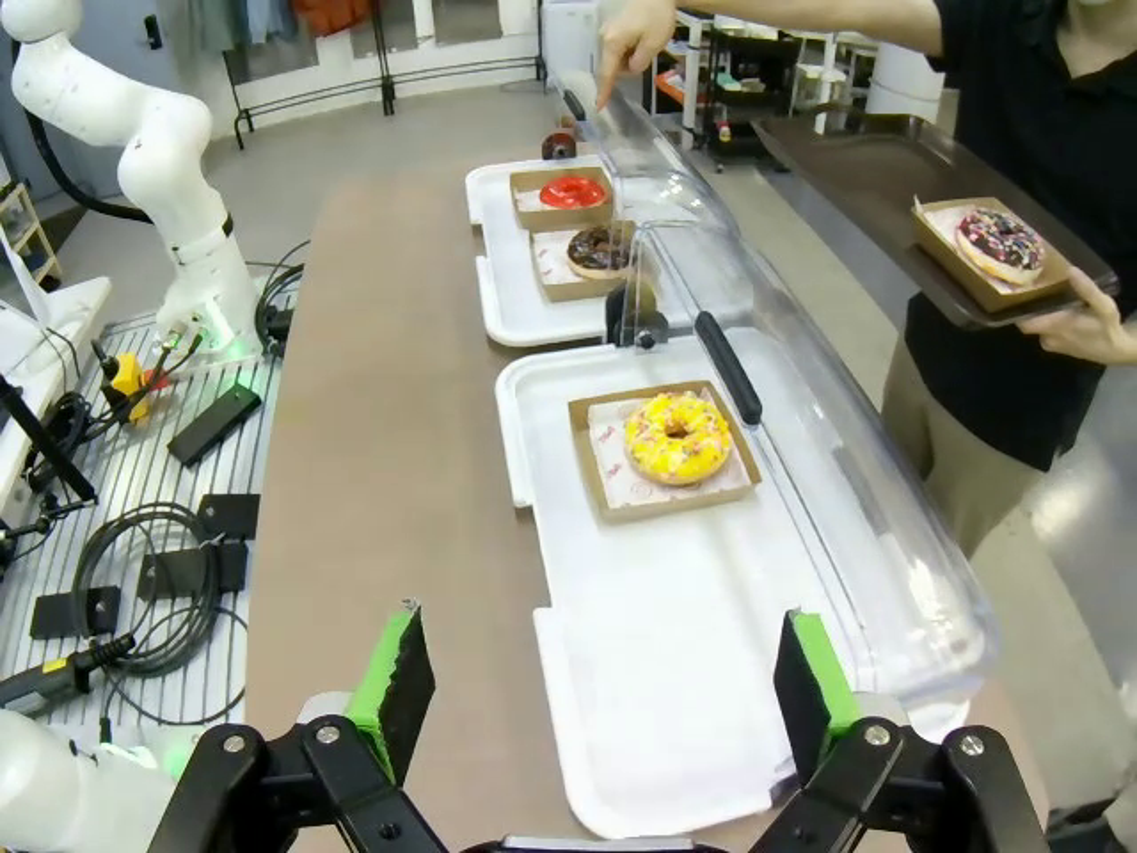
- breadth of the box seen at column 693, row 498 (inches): 6
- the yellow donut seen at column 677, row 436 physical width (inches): 4
